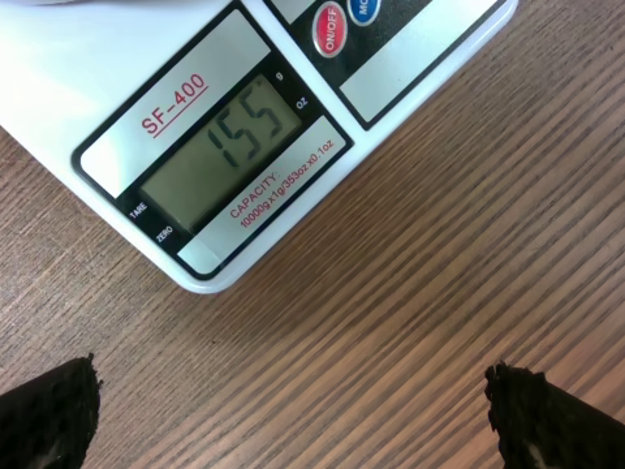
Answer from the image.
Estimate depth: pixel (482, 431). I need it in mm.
It's roughly 186 mm from the lens.
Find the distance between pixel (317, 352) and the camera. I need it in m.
Somewhere near 0.167 m.
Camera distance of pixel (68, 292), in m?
The depth is 0.147 m.
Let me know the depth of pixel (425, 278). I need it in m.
0.169 m or so.
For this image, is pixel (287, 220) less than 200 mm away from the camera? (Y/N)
Y
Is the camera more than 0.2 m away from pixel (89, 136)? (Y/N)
N
